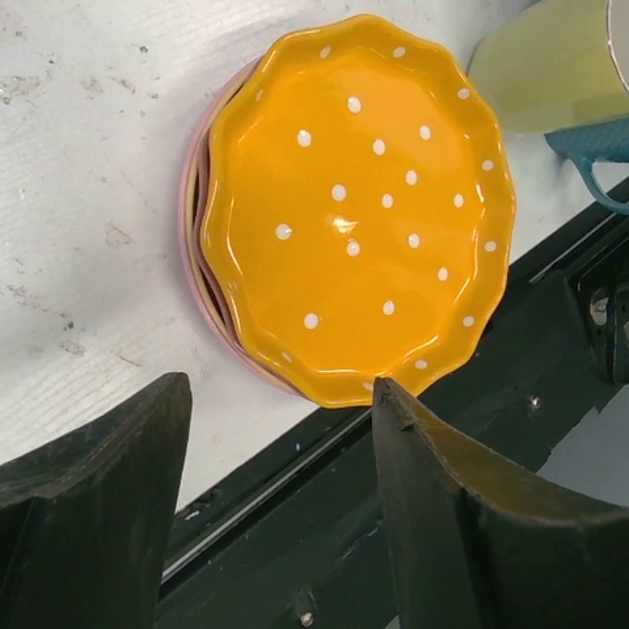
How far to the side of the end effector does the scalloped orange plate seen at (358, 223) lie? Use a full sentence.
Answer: Lining my fingers up with the scalloped orange plate seen at (358, 223) takes a sideways move of 3.4 centimeters to the right.
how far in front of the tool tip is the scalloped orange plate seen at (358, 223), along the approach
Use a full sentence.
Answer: For the fingertips to be even with the scalloped orange plate seen at (358, 223), the arm must advance 14.8 centimeters.
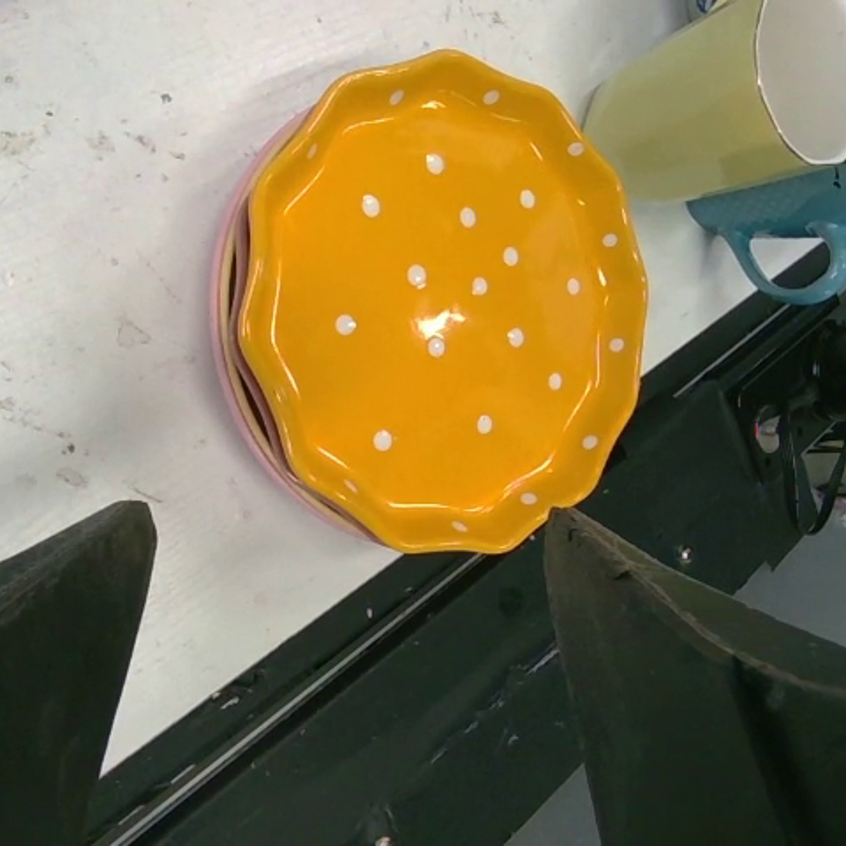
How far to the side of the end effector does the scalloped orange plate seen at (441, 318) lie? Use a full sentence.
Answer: Lining my fingers up with the scalloped orange plate seen at (441, 318) takes a sideways move of 3.1 centimeters to the right.
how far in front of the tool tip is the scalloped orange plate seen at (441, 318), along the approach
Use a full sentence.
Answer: For the fingertips to be even with the scalloped orange plate seen at (441, 318), the arm must advance 15.2 centimeters.
